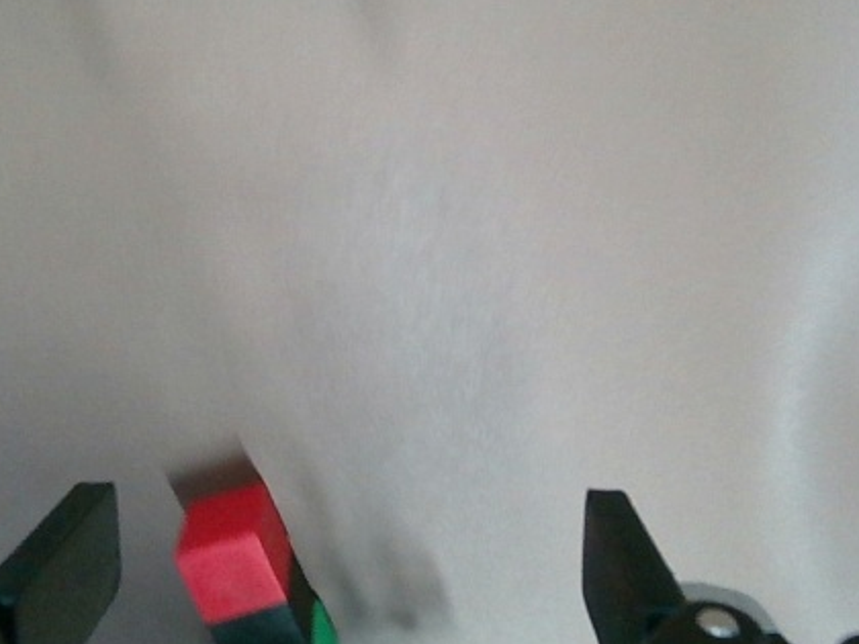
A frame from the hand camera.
Operator: how far to the red cube at (234,550) from the fingertips
Robot: 16.2 centimeters away.
